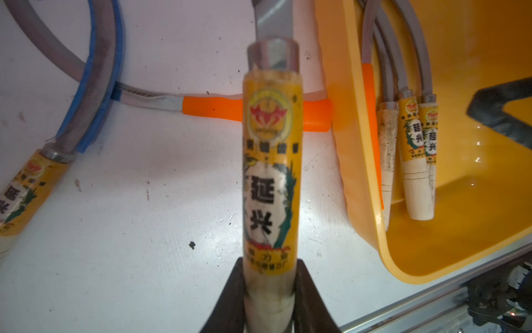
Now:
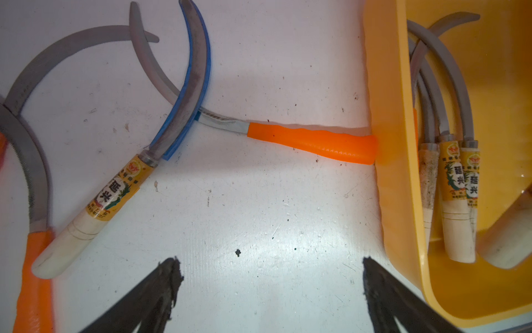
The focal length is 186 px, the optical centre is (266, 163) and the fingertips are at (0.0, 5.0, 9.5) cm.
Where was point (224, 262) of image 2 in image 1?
[178, 257]
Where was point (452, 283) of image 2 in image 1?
[413, 241]
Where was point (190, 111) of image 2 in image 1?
[104, 89]
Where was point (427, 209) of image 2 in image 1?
[387, 172]
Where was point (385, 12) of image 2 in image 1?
out of view
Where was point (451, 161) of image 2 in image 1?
[410, 119]
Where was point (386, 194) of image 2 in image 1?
[345, 161]
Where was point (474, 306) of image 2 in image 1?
[432, 261]
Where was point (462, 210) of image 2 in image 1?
[421, 168]
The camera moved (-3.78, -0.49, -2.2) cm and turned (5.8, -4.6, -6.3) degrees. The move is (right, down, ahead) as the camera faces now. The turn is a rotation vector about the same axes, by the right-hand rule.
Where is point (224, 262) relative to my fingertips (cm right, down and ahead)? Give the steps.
In image 1: (178, 257)
Lens distortion: small
Corrected for the turn = (178, 257) rotated by (-5.8, 4.6, 6.3) degrees = (181, 268)
Disparity in x = 181 - 224 = -43 px
Pixels from centre = 181 - 266 = -85 px
Depth = (focal length * move right - pixels from centre * move ahead) / disparity = (186 * (-3.78) - (-85) * (-2.2)) / (-43) = (-703.08 - 187) / (-43) = -890.08 / (-43) = 20.7 cm
Right of the camera ≈ -4.6 cm
Down from the camera ≈ 10.2 cm
From the fingertips = (right, down, depth) - fingertips = (-4.6, 10.2, 20.7) - (0.0, 5.0, 9.5) = (-4.6, 5.2, 11.2) cm
Is that point where the fingertips would close? no
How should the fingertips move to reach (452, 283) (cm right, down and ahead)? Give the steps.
In image 1: (413, 241)
Lens distortion: small
Corrected for the turn = (413, 241) rotated by (-5.8, 4.6, 6.3) degrees = (436, 290)
Disparity in x = 436 - 452 = -16 px
Pixels from centre = 436 - 266 = 170 px
Depth = (focal length * move right - pixels from centre * move ahead) / disparity = (186 * (-3.78) - 170 * (-2.2)) / (-16) = (-703.08 - (-374)) / (-16) = -329.08 / (-16) = 20.6 cm
Right of the camera ≈ 20.7 cm
Down from the camera ≈ 12.4 cm
From the fingertips = (right, down, depth) - fingertips = (20.7, 12.4, 20.6) - (0.0, 5.0, 9.5) = (20.7, 7.4, 11.1) cm
Is that point where the fingertips would close? no
